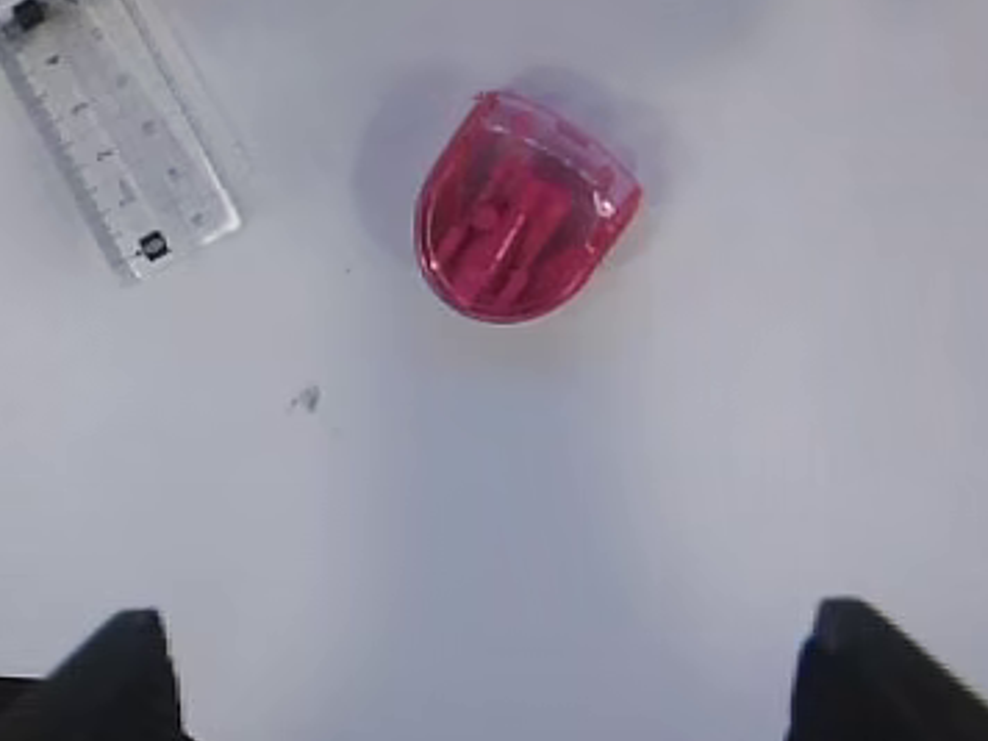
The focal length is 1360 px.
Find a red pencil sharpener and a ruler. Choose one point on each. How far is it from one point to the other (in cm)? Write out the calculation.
Red pencil sharpener: at (523, 209), depth: about 25.5 cm
Ruler: at (115, 104), depth: about 26.6 cm
Gap across the image: about 8.2 cm
Depth gap = 26.6 - 25.5 = 1.1 cm
Distance = sqrt(gap across the image^2 + depth gap^2) = sqrt(8.2^2 + 1.1^2) = 8.3 cm
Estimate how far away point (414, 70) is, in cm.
26.5
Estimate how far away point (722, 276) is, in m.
0.267
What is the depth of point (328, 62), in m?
0.267
